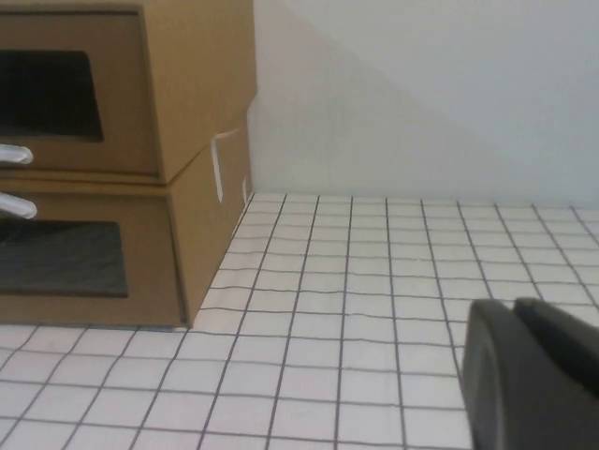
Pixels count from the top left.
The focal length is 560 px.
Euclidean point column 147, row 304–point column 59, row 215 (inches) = 4.4
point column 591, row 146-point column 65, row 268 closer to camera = point column 65, row 268
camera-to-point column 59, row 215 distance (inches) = 19.5
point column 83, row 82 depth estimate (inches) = 17.5
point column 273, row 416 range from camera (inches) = 16.7
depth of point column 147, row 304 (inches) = 20.7
